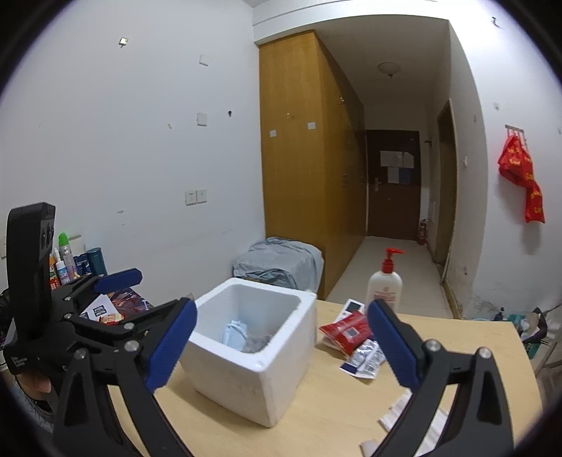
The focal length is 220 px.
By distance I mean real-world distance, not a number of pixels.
Judging from the image, how far is point x=282, y=419 from point x=318, y=79?
~1.99 m.
Estimate the true distance between point x=299, y=63 and point x=370, y=276.
~2.37 m.
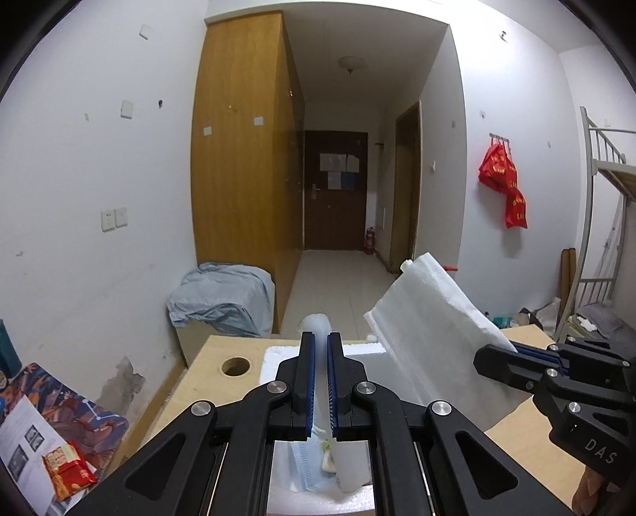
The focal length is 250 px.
Judging from the image, how far is point x=362, y=179 from point x=383, y=382?
~4.01 m.
Estimate the true distance between point x=375, y=372 and point x=214, y=317.
~1.13 m.
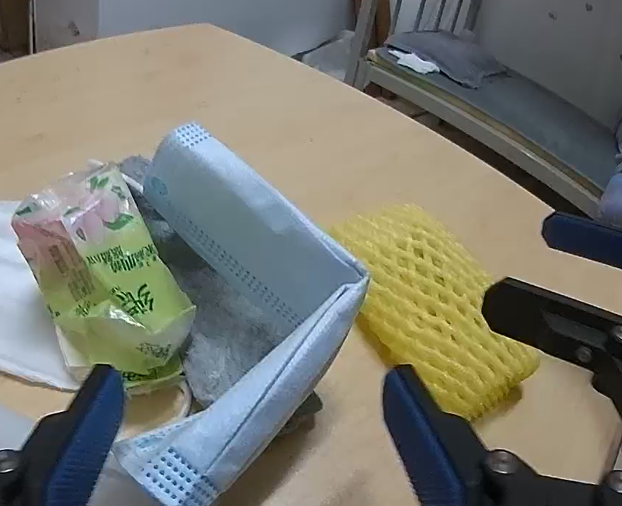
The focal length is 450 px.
Judging from the image, how far is point x=287, y=25 from point x=193, y=259?
~2.08 m.
Estimate the true distance between point x=490, y=271 and point x=308, y=379.
~0.18 m.
